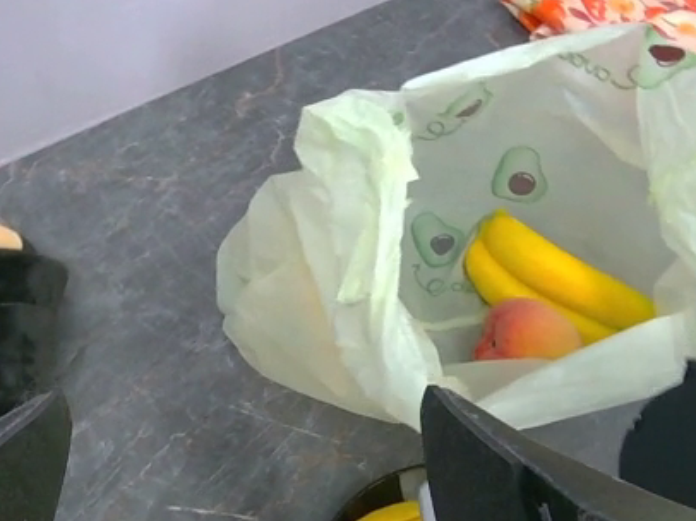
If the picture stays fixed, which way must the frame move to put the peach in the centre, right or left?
right
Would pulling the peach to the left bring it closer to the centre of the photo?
yes
